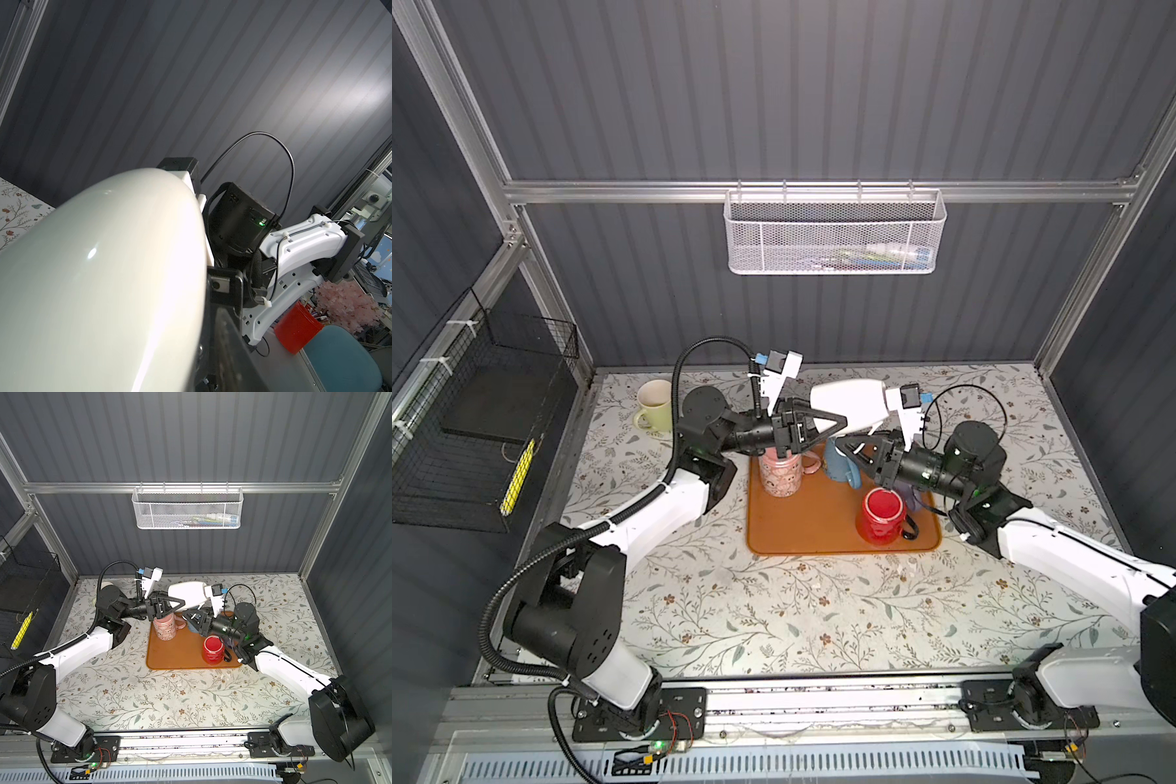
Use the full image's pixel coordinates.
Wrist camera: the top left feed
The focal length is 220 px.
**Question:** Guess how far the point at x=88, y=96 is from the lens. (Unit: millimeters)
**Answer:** 593 millimeters.

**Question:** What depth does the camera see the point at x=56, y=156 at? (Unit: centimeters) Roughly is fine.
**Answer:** 63 centimeters.

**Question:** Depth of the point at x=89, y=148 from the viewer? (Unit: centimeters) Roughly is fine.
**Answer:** 64 centimeters.

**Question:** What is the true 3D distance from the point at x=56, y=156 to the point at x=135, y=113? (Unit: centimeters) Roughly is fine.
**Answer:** 27 centimeters.

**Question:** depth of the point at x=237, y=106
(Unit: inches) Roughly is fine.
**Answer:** 25 inches.

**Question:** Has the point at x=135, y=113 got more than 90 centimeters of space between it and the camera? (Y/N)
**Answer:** N.

